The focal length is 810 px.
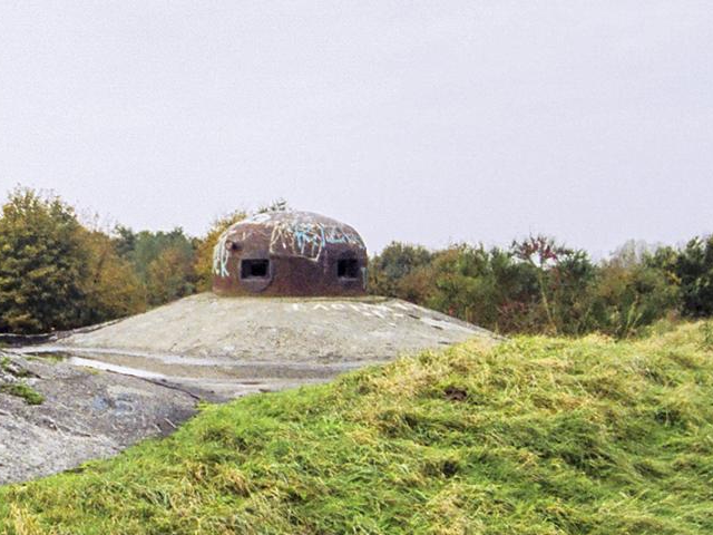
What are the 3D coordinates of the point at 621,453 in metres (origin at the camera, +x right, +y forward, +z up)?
(2.09, 7.36, -1.58)

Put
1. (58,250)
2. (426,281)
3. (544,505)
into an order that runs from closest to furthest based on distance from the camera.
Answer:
(544,505) < (58,250) < (426,281)

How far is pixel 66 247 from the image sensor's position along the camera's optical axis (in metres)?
24.3

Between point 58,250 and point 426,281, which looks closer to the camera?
point 58,250

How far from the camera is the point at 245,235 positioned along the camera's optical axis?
69.6 ft

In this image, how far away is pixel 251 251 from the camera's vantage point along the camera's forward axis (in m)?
21.0

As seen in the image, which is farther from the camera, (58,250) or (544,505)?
(58,250)

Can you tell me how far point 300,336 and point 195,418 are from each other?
27.7 feet

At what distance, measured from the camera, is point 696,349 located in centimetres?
1256

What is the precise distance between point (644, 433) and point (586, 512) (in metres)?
1.96

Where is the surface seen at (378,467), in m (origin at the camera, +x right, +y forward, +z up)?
(0.09, 6.45, -1.58)

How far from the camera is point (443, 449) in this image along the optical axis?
688 centimetres

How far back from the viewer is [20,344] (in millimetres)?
20873

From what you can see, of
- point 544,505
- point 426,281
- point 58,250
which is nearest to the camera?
point 544,505

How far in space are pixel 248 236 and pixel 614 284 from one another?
10607 millimetres

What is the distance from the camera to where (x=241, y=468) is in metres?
6.21

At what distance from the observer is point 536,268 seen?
26634 mm

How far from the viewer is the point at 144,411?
30.7 ft

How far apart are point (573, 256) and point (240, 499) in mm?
22281

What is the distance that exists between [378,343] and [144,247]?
34589mm

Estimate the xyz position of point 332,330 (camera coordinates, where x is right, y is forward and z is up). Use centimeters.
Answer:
(-73, 1821, -144)

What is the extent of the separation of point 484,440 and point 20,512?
13.3 ft
